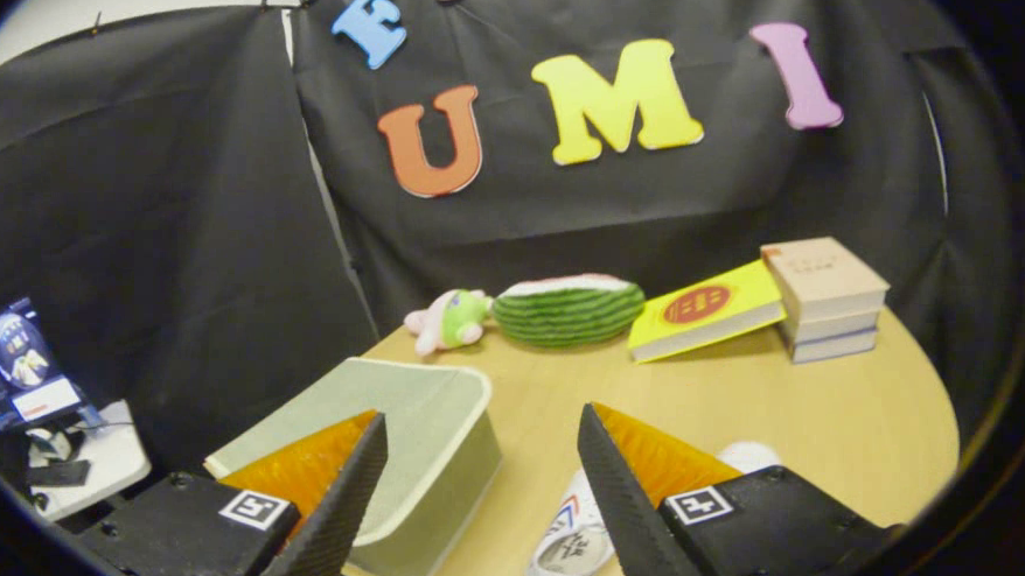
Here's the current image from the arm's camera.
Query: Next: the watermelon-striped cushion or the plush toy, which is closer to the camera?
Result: The watermelon-striped cushion.
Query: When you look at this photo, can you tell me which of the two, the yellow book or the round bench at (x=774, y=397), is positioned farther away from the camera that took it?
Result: The yellow book.
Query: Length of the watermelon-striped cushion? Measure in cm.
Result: 29.6 cm.
